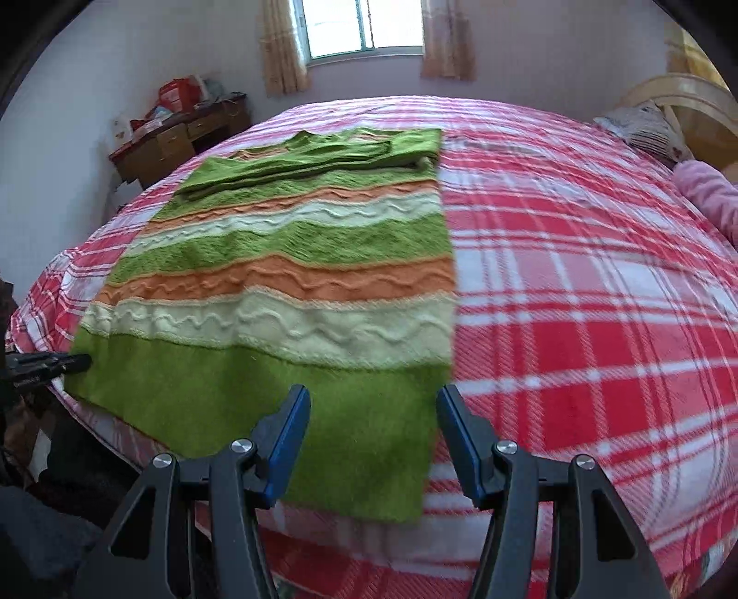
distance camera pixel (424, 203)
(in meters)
roughly 0.223 meters
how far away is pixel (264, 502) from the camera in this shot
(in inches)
roughly 2.4 inches
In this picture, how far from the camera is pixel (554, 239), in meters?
roughly 0.190 meters
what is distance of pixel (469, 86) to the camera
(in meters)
roughly 1.504 meters
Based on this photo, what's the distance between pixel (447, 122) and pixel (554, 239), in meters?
roughly 0.509 meters
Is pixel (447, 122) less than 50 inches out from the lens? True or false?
true
